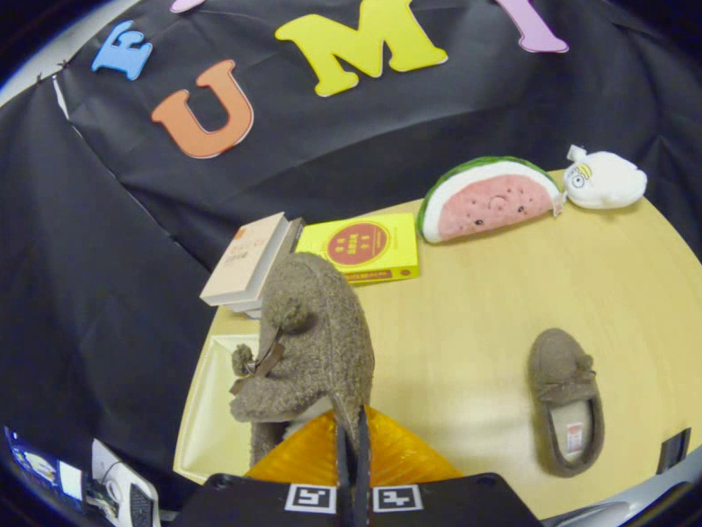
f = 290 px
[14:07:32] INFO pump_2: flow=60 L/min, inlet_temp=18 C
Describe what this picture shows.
A gripper holds a fuzzy brown slipper above a wooden table with a matching slipper, books, a yellow box-like item and plush toys, in front of a black cloth with colourful letters.
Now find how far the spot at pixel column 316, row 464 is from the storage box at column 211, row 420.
It comes to 15 in.
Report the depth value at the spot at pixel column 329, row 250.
Looks like 24 in.
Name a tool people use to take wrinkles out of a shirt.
an iron
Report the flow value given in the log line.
The flow is 60 L/min.
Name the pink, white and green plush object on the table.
a watermelon slice plush
